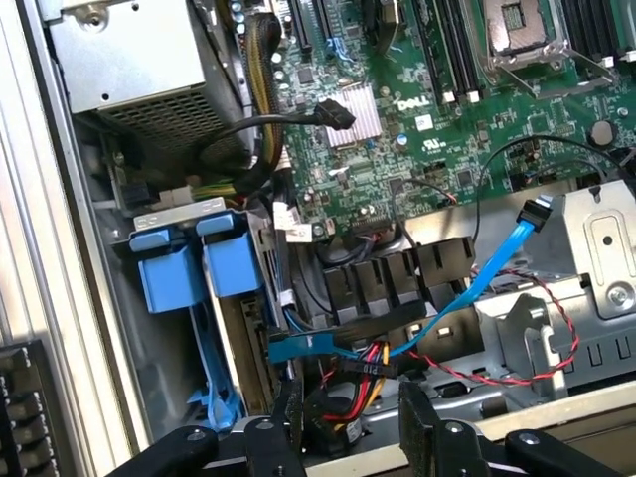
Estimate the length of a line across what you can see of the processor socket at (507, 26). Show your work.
True span ≈ 4.9 cm
Edges: (488, 29), (543, 21)
Span in pixels = √((543 - 488)² + (29 - 21)²) = 56 px
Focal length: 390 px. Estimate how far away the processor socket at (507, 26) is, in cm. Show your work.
Distance = focal length · true span / span in pixels = 390 · 4.9 / 56 = 34.1 cm
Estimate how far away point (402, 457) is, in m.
0.180
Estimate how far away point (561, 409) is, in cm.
18.1
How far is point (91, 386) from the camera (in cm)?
34.6
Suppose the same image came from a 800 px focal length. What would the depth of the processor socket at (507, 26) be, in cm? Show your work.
Distance = focal length · true span / span in pixels = 800 · 4.9 / 56 = 70.0 cm
